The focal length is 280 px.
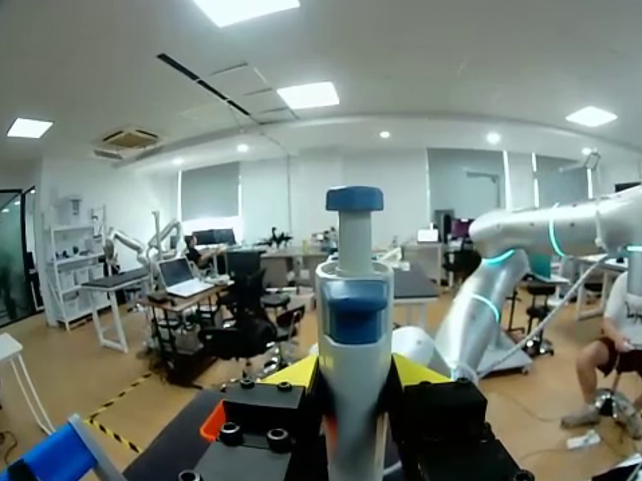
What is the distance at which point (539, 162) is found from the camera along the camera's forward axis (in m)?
4.426

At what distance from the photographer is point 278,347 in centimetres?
257.7

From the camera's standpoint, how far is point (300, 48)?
1924 mm

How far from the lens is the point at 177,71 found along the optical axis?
1964mm

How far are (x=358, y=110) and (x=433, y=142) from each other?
1837 mm

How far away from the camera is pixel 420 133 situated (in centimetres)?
397.1

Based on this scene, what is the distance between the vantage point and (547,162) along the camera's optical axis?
4.373 m

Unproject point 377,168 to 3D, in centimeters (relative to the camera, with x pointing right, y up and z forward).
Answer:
(101.3, 133.5, 503.9)

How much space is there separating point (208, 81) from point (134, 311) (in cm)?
354.2

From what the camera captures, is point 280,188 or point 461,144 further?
point 280,188

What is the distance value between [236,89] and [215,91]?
0.779ft

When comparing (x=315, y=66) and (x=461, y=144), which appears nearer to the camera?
(x=315, y=66)

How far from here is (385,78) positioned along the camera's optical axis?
2.469m

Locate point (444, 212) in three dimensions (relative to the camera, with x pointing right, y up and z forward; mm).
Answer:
(2269, 537, 4913)

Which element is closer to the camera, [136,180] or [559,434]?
[559,434]

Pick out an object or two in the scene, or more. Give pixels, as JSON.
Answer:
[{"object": "pipette", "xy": [353, 359]}]

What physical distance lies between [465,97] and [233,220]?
15.190 ft

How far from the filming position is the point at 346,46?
190.3cm
